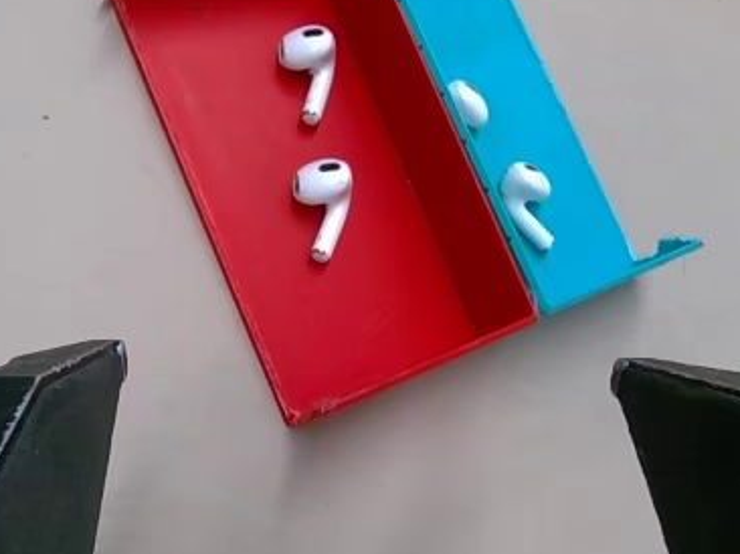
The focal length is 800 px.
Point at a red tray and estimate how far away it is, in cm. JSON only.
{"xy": [421, 286], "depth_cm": 24.7}
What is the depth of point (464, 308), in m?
0.25
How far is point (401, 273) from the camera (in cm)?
24.6
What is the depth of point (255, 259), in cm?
23.0
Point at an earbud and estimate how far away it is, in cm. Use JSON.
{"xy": [322, 182], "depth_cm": 23.5}
